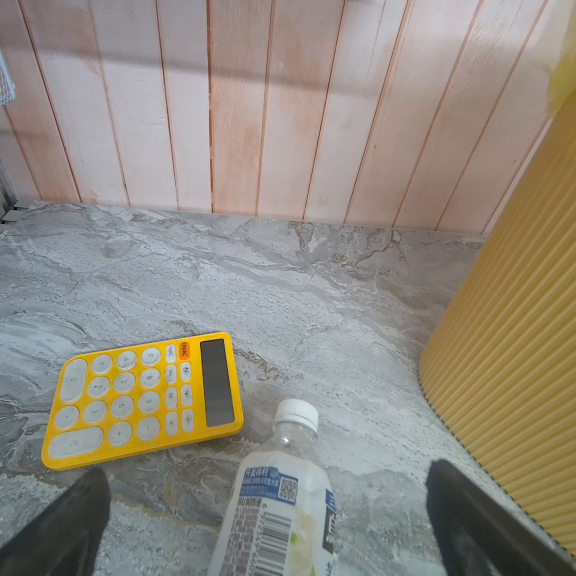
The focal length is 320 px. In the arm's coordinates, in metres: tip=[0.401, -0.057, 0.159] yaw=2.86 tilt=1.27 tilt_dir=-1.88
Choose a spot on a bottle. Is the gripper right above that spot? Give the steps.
Bottle: at (275, 538)
Going straight down, the gripper lands at: (253, 544)
Error right in the image ≈ 0.011 m
Error up in the image ≈ 0.002 m
Image right, in the arm's axes = (cos(yaw), sin(yaw)) = (cos(2.86), sin(2.86)) = (-0.961, 0.278)
Image up, in the arm's axes = (-sin(yaw), cos(yaw)) = (-0.278, -0.961)
Move = error right · image right + error up · image up = 0.011 · (-0.961, 0.278) + 0.002 · (-0.278, -0.961) = (-0.011, 0.001) m
Target = tip + move = (0.401, -0.057) + (-0.011, 0.001) = (0.390, -0.056) m
Distance to move = √((-0.011)² + 0.001²) = 0.011 m
Lined up (within 0.02 m)? 0.011 < 0.02, so yes
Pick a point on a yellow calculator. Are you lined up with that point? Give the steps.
Yellow calculator: at (141, 399)
Going straight down, the gripper lands at: (253, 544)
Error right in the image ≈ -0.085 m
Error up in the image ≈ 0.090 m
Image right, in the arm's axes = (cos(yaw), sin(yaw)) = (cos(2.86), sin(2.86)) = (-0.961, 0.278)
Image up, in the arm's axes = (-sin(yaw), cos(yaw)) = (-0.278, -0.961)
Move = error right · image right + error up · image up = -0.085 · (-0.961, 0.278) + 0.090 · (-0.278, -0.961) = (0.057, -0.110) m
Target = tip + move = (0.401, -0.057) + (0.057, -0.110) = (0.458, -0.167) m
Distance to move = √(0.057² + (-0.110)²) = 0.124 m
Lined up (within 0.02 m)? 0.124 ≥ 0.02, so no
